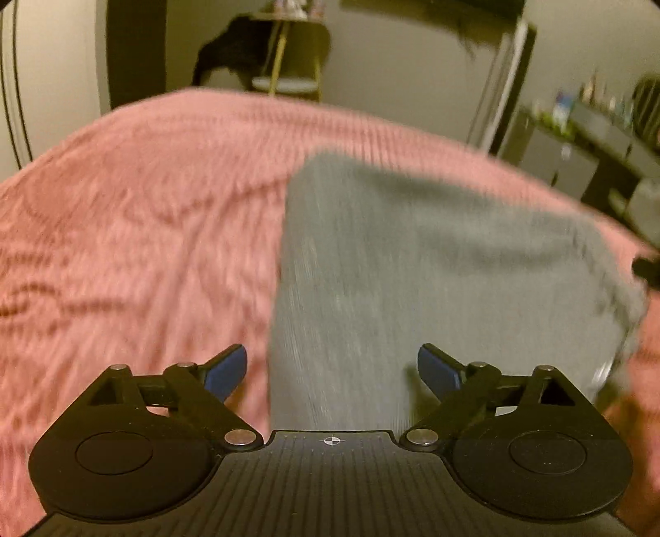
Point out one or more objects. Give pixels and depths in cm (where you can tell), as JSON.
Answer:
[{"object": "shelf", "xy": [598, 124]}, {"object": "blanket", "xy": [144, 207], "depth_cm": 28.2}, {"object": "pants", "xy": [433, 269], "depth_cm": 22.5}]

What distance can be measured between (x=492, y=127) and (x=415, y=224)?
4.855ft

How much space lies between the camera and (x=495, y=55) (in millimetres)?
1226

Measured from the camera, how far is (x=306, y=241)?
20.6 centimetres

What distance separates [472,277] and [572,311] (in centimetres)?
9.4

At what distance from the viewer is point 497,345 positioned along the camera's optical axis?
0.186 meters

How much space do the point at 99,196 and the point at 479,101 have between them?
6.108 ft

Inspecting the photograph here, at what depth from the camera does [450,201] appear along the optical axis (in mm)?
260

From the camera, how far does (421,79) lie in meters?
1.481

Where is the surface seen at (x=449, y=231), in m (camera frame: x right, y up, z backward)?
(0.097, 0.038, -0.247)

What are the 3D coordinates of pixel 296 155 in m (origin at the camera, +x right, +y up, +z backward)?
(-0.048, 0.157, -0.377)

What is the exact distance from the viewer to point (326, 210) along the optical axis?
220mm

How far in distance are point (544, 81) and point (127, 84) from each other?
2.757m

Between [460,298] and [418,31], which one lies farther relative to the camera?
[418,31]

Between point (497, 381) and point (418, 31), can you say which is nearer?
point (497, 381)

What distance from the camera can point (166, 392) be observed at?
82mm

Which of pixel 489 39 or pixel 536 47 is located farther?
pixel 489 39

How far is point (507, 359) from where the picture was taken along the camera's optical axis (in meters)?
0.179
